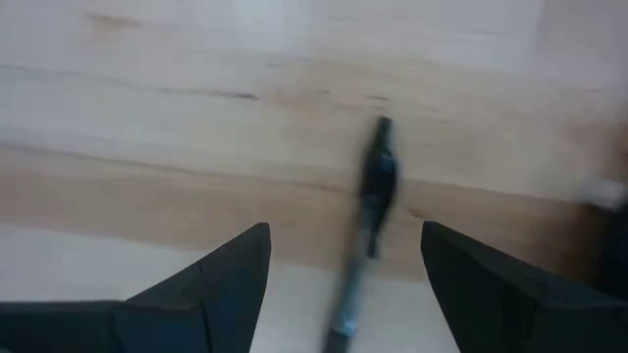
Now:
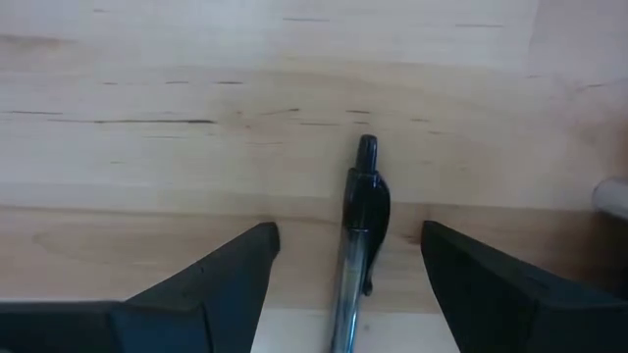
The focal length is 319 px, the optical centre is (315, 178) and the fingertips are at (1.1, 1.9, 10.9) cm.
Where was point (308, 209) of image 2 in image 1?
[328, 179]
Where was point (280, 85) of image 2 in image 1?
[313, 72]
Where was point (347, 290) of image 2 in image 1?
[356, 255]
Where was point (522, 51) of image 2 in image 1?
[521, 58]
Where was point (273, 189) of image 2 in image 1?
[300, 159]
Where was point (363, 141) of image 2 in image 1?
[379, 124]
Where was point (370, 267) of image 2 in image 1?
[379, 233]
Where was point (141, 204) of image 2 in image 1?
[189, 162]
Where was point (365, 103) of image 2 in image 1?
[383, 90]
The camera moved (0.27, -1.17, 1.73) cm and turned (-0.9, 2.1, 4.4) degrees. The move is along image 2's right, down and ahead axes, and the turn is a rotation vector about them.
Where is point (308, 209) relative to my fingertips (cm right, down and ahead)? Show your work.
Same point in image 1: (328, 179)
Lens distortion: small
Corrected for the turn = (328, 179) rotated by (0.9, -2.1, -4.4) degrees = (316, 173)
Shift in y = 173 − 209 = -36 px
Pixels from centre = 173 − 178 = -5 px
Depth = (focal length × move down − pixels from centre × move ahead) ÷ shift = (319 × (-1.17) − (-5) × 1.73) ÷ (-36) = (-373.23 − (-8.65)) ÷ (-36) = -364.58 ÷ (-36) = 10.1 cm
Right of the camera = (x − centre x) × depth ÷ focal length = (308 − 315) × 10.1 ÷ 319 = -0.2 cm
Down from the camera = (y − centre y) × depth ÷ focal length = (209 − 178) × 10.1 ÷ 319 = 1.0 cm
From the fingertips = (right, down, depth) − fingertips = (-0.2, 1.0, 10.1) − (1.1, 1.9, 10.9) = (-1.3, -0.9, -0.8) cm
Between the fingers? maybe
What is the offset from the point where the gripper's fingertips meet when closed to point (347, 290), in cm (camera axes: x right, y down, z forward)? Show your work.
Same point in image 1: (356, 255)
Lens distortion: small
Corrected for the turn = (356, 255) rotated by (0.9, -2.1, -4.4) degrees = (350, 247)
Shift in y = 247 − 290 = -43 px
Pixels from centre = 247 − 178 = 69 px
Depth = (focal length × move down − pixels from centre × move ahead) ÷ shift = (319 × (-1.17) − 69 × 1.73) ÷ (-43) = (-373.23 − 119.37) ÷ (-43) = -492.6 ÷ (-43) = 11.5 cm
Right of the camera = (x − centre x) × depth ÷ focal length = (347 − 315) × 11.5 ÷ 319 = 1.2 cm
Down from the camera = (y − centre y) × depth ÷ focal length = (290 − 178) × 11.5 ÷ 319 = 4.0 cm
From the fingertips = (right, down, depth) − fingertips = (1.2, 4.0, 11.5) − (1.1, 1.9, 10.9) = (0.1, 2.1, 0.6) cm
Between the fingers? no
